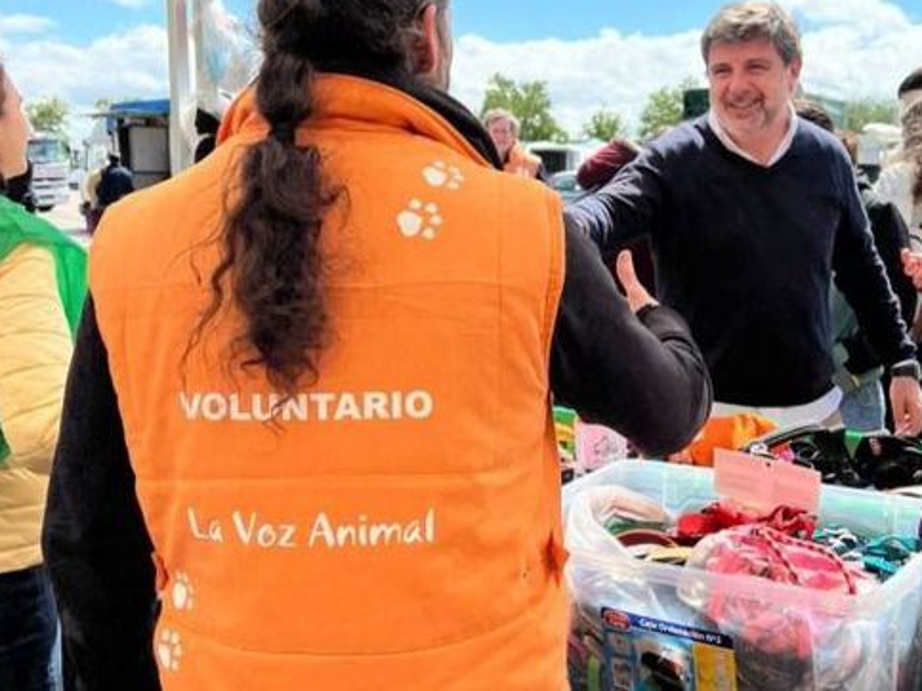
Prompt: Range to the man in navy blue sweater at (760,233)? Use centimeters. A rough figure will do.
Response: about 291 centimeters

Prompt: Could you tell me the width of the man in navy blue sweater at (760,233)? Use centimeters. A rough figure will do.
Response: about 48 centimeters

